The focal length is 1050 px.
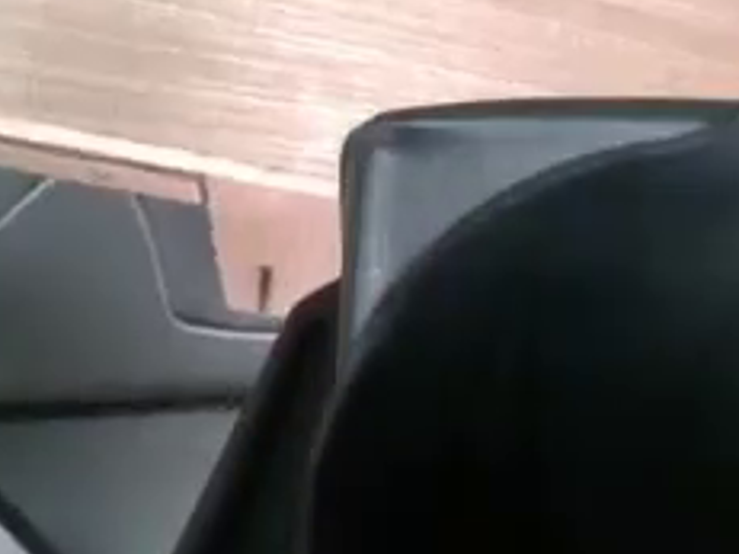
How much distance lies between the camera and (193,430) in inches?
47.04

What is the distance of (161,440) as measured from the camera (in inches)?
46.72

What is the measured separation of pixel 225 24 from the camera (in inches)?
20.07

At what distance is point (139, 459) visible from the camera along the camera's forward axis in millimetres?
1181

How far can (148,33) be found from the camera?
501mm

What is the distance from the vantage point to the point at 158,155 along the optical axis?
1.629 feet

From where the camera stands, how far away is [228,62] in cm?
50.9

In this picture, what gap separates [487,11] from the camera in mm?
533

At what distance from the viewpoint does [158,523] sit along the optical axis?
46.31 inches
